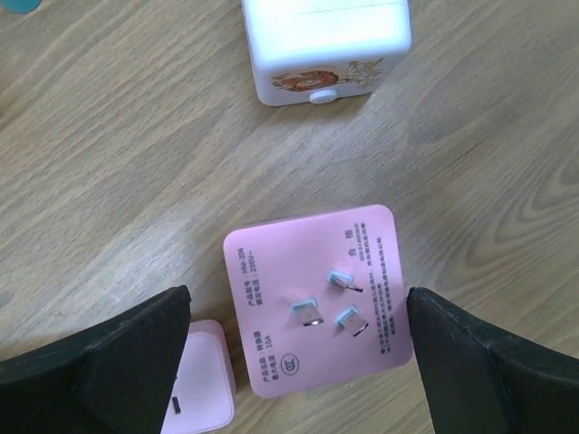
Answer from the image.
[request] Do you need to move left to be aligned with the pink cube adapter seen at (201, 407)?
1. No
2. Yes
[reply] 2
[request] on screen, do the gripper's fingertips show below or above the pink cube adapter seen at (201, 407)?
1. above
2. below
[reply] 1
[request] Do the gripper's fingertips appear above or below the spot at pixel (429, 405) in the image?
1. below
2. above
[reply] 2
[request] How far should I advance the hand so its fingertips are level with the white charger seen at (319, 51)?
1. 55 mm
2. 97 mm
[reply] 1
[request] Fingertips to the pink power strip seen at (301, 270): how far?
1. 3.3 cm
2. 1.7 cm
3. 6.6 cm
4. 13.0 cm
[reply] 2
